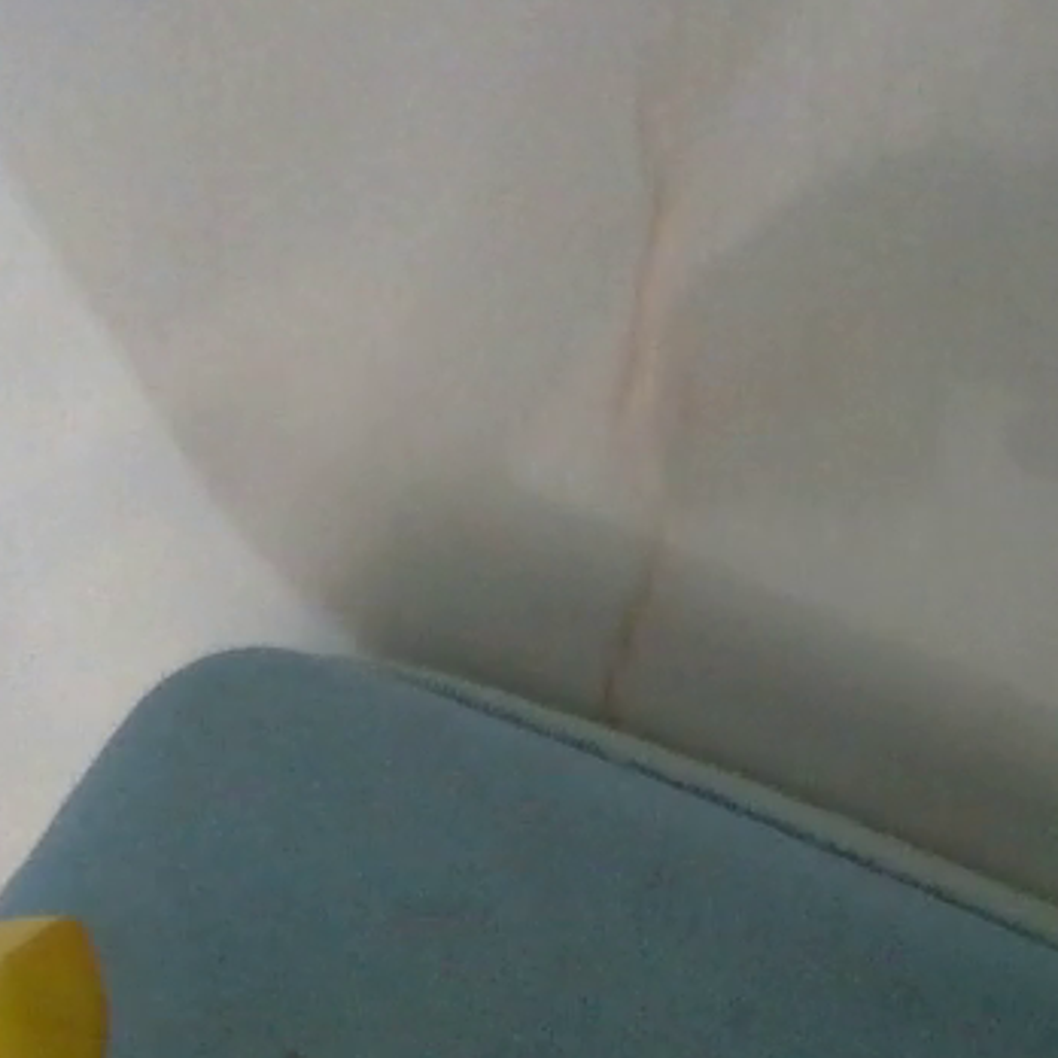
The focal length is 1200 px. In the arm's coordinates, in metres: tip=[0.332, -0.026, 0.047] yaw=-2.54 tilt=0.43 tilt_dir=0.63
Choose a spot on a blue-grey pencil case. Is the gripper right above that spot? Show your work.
Blue-grey pencil case: pixel (624, 1013)
Going straight down, the gripper lands at: (695, 984)
Gap right in the picture ≈ -0.004 m
Gap up in the picture ≈ -0.001 m
Picture right, in the arm's axes = (cos(yaw), sin(yaw)) = (cos(-2.54), sin(-2.54)) = (-0.824, -0.566)
Picture up, in the arm's axes = (-sin(yaw), cos(yaw)) = (0.566, -0.824)
Move = gap right × picture right + gap up × picture up = -0.004 × (-0.824, -0.566) + (-0.001) × (0.566, -0.824) = (0.003, 0.003) m
New position = tip + move = (0.332, -0.026) + (0.003, 0.003) = (0.335, -0.023) m
Distance to move = √(0.003² + 0.003²) = 0.004 m
Lined up (within 0.02 m)? 0.004 < 0.02, so yes
